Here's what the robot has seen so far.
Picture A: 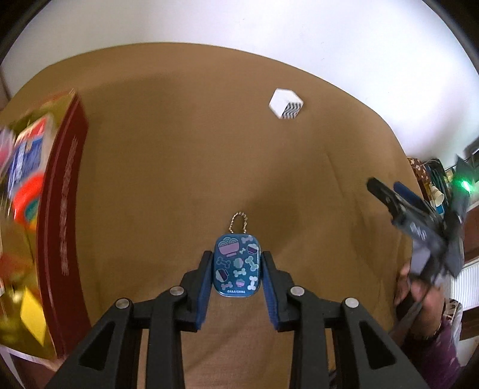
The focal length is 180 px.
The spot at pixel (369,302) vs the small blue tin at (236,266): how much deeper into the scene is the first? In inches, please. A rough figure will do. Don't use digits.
Two inches.
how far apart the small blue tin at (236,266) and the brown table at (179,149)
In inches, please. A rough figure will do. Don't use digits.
Five inches.
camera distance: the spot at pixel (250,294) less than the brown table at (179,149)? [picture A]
Yep.
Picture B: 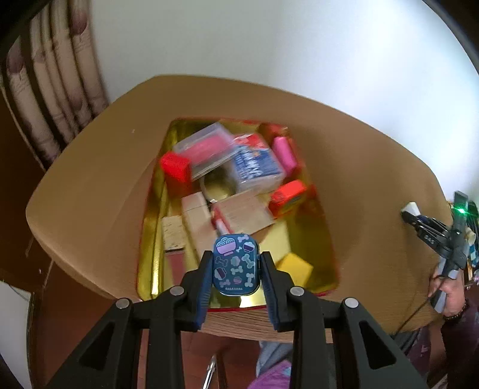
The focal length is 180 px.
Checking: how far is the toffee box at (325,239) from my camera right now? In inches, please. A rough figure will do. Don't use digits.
Seven inches.
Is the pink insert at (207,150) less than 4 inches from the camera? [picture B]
Nope.
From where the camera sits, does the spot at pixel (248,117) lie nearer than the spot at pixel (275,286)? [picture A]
Nope.
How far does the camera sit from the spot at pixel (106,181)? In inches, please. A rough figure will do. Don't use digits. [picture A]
Six inches.
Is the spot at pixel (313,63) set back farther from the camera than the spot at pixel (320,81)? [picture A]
Nope.
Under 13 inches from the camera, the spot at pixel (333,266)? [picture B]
Yep.
